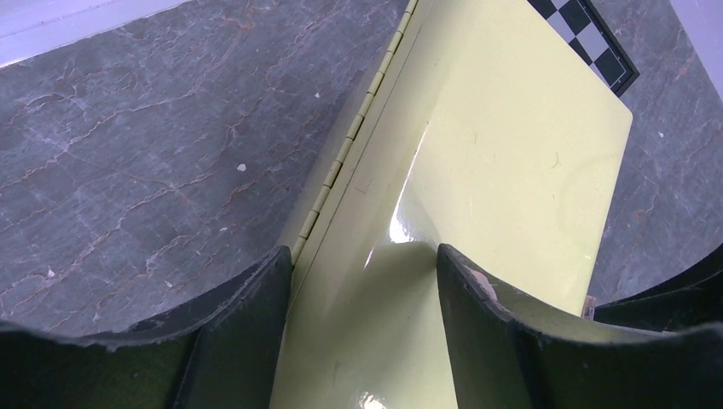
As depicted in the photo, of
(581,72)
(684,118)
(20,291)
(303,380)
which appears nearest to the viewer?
(303,380)

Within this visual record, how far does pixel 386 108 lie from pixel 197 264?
8.80 inches

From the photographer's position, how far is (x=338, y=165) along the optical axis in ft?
0.54

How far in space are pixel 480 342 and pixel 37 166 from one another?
33.6cm

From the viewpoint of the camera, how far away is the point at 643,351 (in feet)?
0.14

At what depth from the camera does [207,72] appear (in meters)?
0.32

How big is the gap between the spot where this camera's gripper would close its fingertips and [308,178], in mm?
193

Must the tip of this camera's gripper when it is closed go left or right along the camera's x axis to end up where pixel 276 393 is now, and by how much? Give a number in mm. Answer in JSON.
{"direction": "left", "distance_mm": 30}

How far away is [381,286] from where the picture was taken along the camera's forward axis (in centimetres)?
14.0

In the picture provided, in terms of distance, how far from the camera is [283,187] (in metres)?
0.33

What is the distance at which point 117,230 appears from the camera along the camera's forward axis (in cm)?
28.6

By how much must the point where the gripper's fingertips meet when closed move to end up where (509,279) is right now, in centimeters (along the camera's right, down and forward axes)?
(6.7, 1.6, 2.0)

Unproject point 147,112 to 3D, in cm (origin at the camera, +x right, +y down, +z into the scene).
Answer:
(-18.1, -7.7, 30.1)

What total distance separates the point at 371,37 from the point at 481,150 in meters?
0.26

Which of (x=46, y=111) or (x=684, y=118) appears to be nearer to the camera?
(x=46, y=111)

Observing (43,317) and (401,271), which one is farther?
(43,317)

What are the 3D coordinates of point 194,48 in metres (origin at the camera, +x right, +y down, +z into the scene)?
(-0.150, -0.137, 0.318)

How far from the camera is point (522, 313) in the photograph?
7.8 cm

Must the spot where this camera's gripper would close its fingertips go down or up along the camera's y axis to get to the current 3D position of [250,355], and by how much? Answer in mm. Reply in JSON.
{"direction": "down", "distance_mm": 19}

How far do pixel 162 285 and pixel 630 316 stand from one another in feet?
1.27

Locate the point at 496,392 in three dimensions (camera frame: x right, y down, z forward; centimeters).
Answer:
(2.9, 4.1, 8.1)

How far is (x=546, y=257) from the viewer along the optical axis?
0.596ft

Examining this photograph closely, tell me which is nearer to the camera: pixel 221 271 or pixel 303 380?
pixel 303 380

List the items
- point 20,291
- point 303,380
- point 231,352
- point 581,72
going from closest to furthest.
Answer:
point 231,352, point 303,380, point 581,72, point 20,291

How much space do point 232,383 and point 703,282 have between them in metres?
0.33

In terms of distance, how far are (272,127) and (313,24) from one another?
0.11m

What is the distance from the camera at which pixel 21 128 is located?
27.3 centimetres
